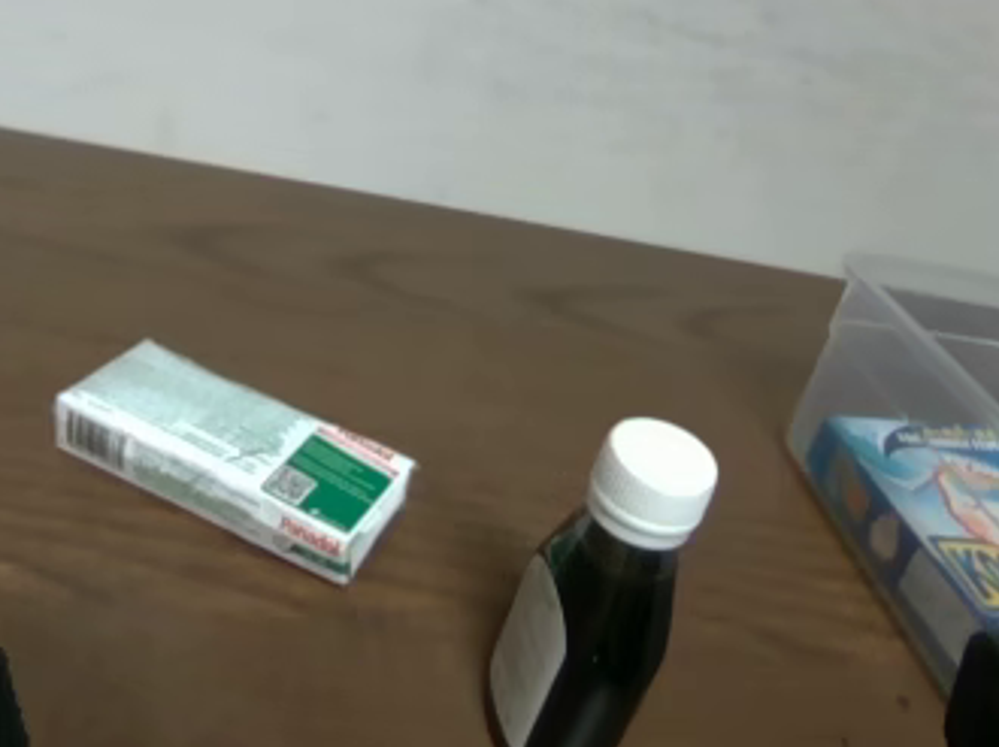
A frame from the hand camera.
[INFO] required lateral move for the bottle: right
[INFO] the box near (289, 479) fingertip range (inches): 10
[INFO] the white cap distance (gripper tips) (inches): 6
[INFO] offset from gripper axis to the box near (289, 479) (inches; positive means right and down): [-2, 5]
